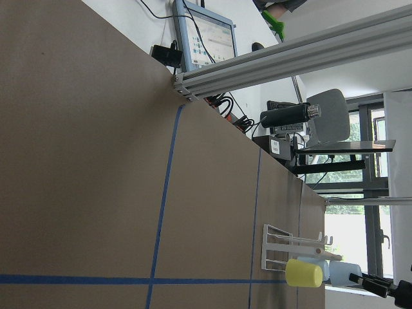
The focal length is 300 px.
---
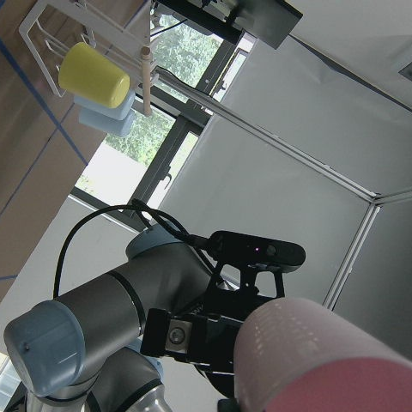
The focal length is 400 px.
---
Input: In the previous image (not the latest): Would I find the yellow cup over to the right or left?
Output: right
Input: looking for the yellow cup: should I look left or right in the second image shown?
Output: left
